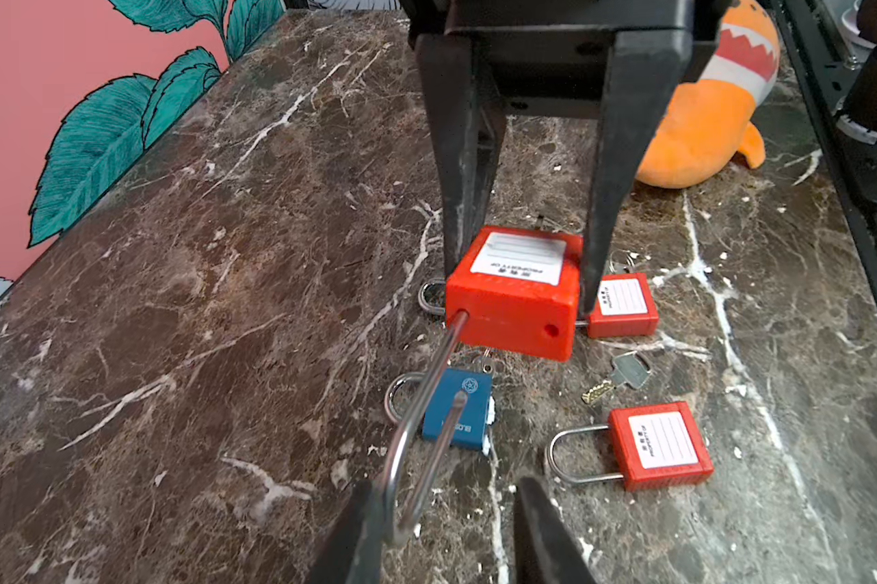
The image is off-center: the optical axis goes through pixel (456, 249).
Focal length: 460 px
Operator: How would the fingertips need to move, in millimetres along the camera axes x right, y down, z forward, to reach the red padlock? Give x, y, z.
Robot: (20, -33, 39)
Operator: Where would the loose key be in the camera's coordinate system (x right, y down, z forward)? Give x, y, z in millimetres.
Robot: (116, 86, 307)
